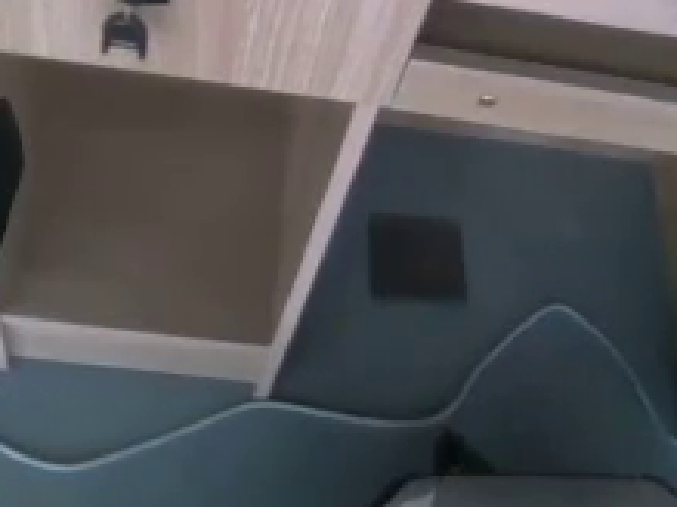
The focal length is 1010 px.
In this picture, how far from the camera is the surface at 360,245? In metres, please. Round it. 1.09 metres
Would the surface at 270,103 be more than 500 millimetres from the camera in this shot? Yes
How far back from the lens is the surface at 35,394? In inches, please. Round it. 38 inches
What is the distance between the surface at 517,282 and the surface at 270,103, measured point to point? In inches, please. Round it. 13 inches
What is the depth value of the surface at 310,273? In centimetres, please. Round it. 78 centimetres
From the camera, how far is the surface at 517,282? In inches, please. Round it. 44 inches
